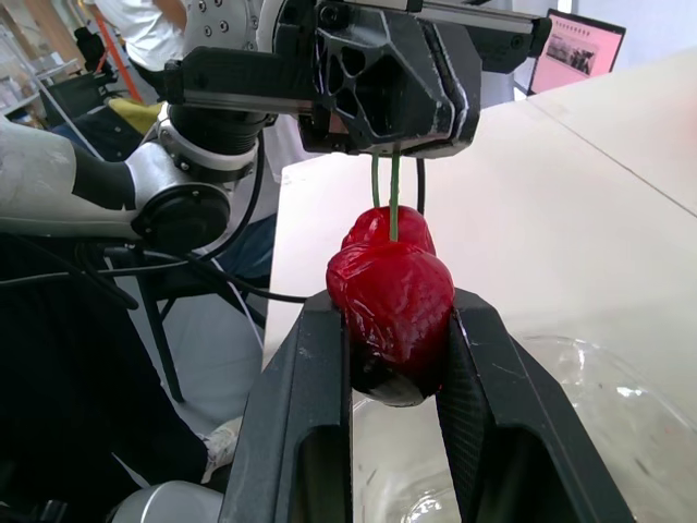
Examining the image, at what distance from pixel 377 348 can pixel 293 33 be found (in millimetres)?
97

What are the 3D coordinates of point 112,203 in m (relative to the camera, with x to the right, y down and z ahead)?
(-0.151, -0.038, 0.268)

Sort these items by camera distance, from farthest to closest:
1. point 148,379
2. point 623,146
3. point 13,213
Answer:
point 148,379 → point 623,146 → point 13,213

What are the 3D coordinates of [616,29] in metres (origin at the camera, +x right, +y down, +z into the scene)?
(0.507, -0.444, 0.802)

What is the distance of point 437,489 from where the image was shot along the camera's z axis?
0.250 metres

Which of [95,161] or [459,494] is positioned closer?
[459,494]

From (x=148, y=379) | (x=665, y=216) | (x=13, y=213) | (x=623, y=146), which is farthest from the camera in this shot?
(x=148, y=379)

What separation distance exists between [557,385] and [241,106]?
0.114 m

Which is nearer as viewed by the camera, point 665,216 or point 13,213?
point 13,213

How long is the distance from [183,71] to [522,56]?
0.338 feet

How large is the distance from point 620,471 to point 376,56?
0.258 metres

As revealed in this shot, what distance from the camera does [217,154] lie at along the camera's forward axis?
266 mm

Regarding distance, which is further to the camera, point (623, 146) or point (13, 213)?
point (623, 146)

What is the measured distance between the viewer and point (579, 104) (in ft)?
1.949

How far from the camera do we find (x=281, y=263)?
48.4cm

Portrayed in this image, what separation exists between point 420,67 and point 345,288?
4.1 cm

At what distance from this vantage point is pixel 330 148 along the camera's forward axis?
0.143m

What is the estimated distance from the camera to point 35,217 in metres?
0.248

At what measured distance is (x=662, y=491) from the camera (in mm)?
219

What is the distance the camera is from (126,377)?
809mm

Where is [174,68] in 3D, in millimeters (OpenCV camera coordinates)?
(-52, -58, 126)

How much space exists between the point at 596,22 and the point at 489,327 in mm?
1037

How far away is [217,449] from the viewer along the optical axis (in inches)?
41.13
